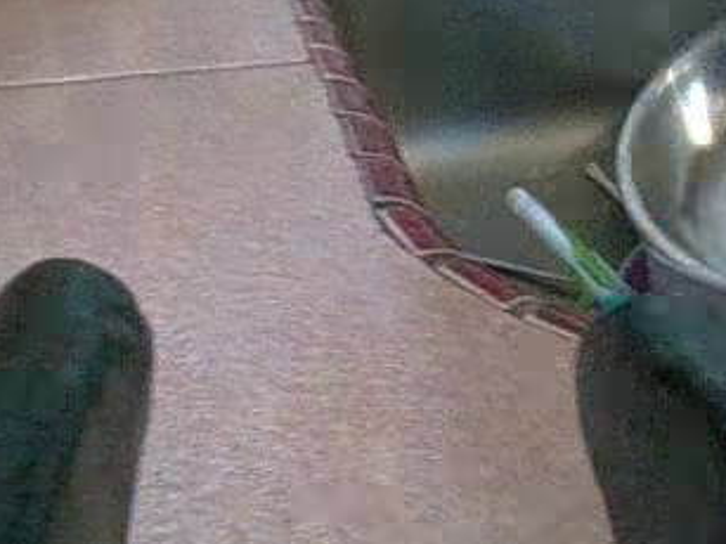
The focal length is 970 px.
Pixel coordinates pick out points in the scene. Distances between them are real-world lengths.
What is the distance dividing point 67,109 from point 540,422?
148 mm

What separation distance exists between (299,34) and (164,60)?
0.041 metres

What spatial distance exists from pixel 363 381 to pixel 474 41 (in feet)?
1.018

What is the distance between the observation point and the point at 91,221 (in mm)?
207

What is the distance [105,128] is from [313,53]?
67 mm

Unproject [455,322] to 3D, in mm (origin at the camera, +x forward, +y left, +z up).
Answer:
(187, -18, -10)

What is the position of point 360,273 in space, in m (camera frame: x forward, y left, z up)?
(0.197, 0.001, 0.000)

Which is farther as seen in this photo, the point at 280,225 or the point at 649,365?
the point at 280,225

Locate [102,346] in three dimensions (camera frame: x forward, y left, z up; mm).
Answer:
(84, 23, -7)

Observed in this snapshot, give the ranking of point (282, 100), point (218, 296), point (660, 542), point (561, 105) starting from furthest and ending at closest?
point (561, 105) → point (282, 100) → point (218, 296) → point (660, 542)

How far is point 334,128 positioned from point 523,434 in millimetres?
104

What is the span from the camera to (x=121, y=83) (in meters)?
0.256

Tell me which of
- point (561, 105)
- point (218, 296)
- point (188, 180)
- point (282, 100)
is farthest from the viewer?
point (561, 105)

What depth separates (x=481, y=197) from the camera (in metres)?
0.455

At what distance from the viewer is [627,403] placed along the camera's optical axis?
0.093m

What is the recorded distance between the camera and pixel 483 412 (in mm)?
170

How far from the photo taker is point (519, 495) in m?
0.155

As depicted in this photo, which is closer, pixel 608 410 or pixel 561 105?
pixel 608 410

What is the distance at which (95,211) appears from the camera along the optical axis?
211 mm

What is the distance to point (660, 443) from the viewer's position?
0.279 ft

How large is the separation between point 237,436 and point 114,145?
0.329 feet

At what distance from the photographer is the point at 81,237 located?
0.665ft
